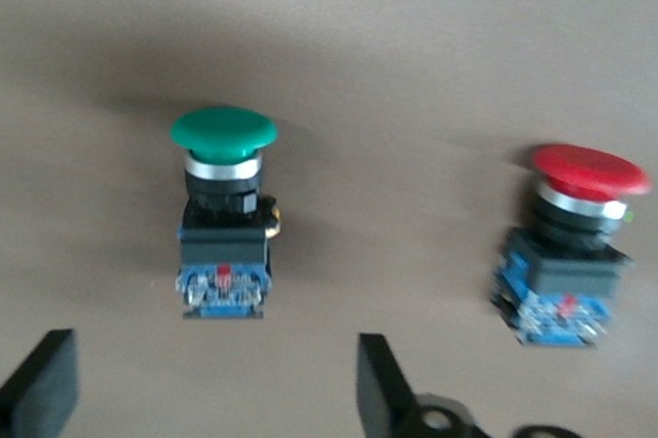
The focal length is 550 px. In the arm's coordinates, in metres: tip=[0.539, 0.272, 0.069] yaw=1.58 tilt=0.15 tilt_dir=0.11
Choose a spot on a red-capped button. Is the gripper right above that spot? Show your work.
Red-capped button: pixel (592, 174)
Where the gripper would land: (225, 279)
Gap right in the image: about 0.137 m
Gap up in the image: about 0.039 m
Image right, in the arm's axes = (cos(yaw), sin(yaw)) = (cos(1.58), sin(1.58)) = (-0.009, 1.000)
Image up, in the arm's axes = (-sin(yaw), cos(yaw)) = (-1.000, -0.009)
Move = gap right * image right + gap up * image up = 0.137 * (-0.009, 1.000) + 0.039 * (-1.000, -0.009) = (-0.040, 0.137) m
Goal = tip + move = (0.539, 0.272) + (-0.040, 0.137) = (0.499, 0.409) m
Distance to move = sqrt((-0.040)^2 + 0.137^2) = 0.143 m
Lined up (within 0.02 m)? 0.143 >= 0.02, so no
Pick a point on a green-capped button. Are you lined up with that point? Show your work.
Green-capped button: pixel (223, 135)
Where the gripper would land: (225, 279)
Gap right in the image: about 0.002 m
Gap up in the image: about 0.056 m
Image right, in the arm's axes = (cos(yaw), sin(yaw)) = (cos(1.58), sin(1.58)) = (-0.009, 1.000)
Image up, in the arm's axes = (-sin(yaw), cos(yaw)) = (-1.000, -0.009)
Move = gap right * image right + gap up * image up = 0.002 * (-0.009, 1.000) + 0.056 * (-1.000, -0.009) = (-0.056, 0.001) m
Goal = tip + move = (0.539, 0.272) + (-0.056, 0.001) = (0.483, 0.273) m
Distance to move = sqrt((-0.056)^2 + 0.001^2) = 0.056 m
Lined up (within 0.02 m)? 0.056 >= 0.02, so no
